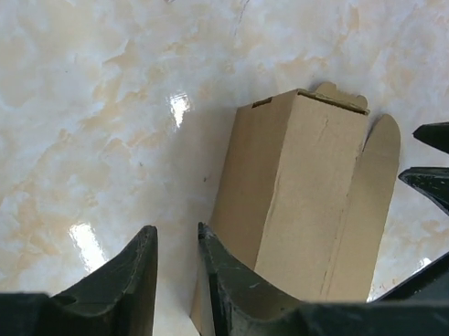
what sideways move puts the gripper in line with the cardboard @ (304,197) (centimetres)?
Right by 7.5 centimetres
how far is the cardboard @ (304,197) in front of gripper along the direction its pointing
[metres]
About 0.051 metres
